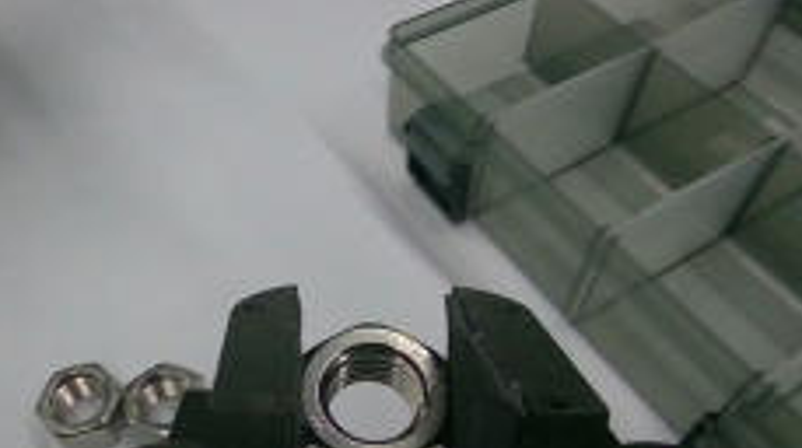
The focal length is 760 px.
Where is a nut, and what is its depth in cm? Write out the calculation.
Pixel: (78, 407)
Edge pixels: (53, 377), (115, 438)
Apparent span = sqrt((115 - 53)^2 + (438 - 377)^2) = 87 px
True span ≈ 2.3 cm
Distance from the camera = focal length * true span / apparent span = 760 * 2.3 / 87 = 20.1 cm
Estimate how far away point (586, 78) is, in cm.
22.2
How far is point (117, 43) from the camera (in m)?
0.303
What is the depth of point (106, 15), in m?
0.314
